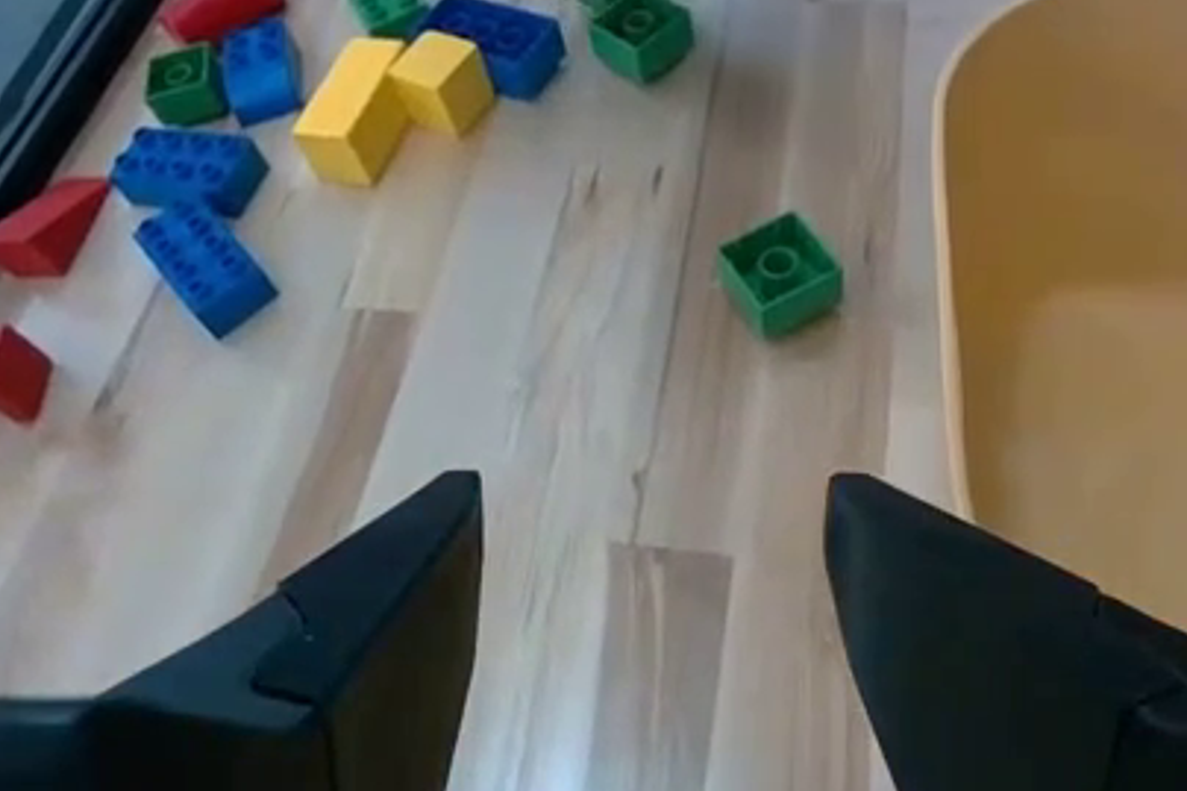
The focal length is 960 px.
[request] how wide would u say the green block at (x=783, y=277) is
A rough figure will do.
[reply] About 4 centimetres across.
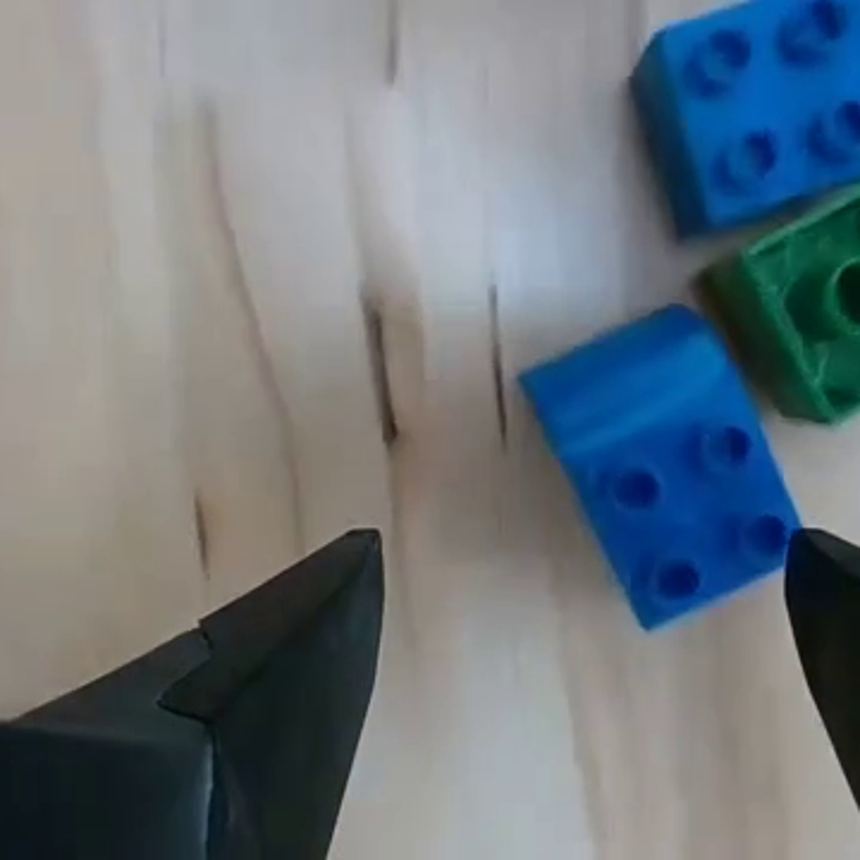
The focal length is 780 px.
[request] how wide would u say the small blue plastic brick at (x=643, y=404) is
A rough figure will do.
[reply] About 3 centimetres across.
